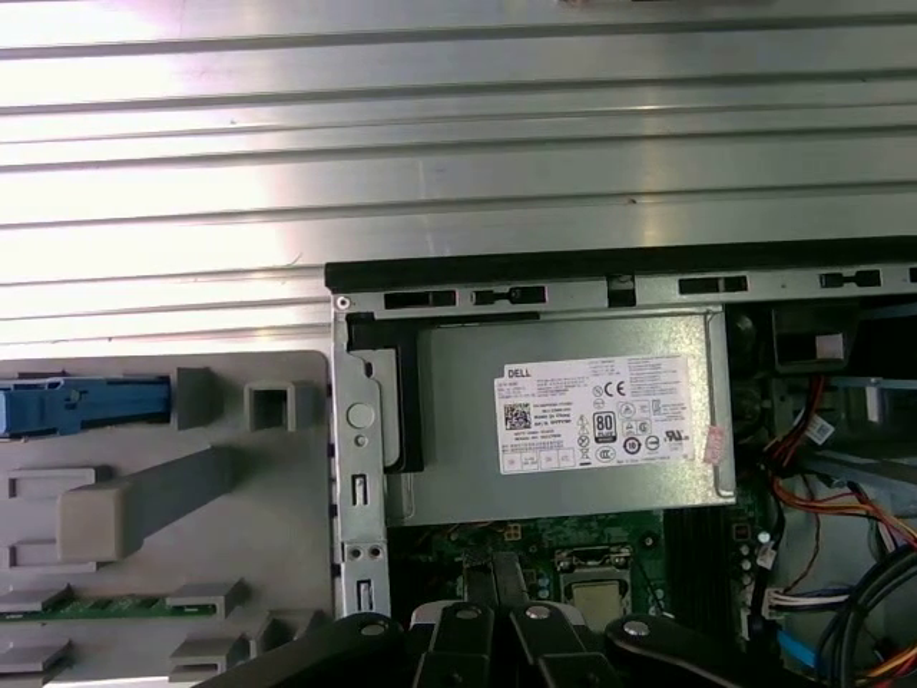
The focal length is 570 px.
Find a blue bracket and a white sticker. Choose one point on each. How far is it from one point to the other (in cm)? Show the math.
Blue bracket: at (39, 407), depth ≈ 22.3 cm
White sticker: at (593, 412), depth ≈ 22.1 cm
Gap in the image plane ≈ 22.0 cm
Depth gap = 22.3 − 22.1 = 0.2 cm
Straight-line distance = √(gap in the image plane² + depth gap²) = √(22.0² + 0.2²) = 22.0 cm
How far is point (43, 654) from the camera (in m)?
0.346
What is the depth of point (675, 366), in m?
0.222
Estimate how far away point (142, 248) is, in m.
0.377
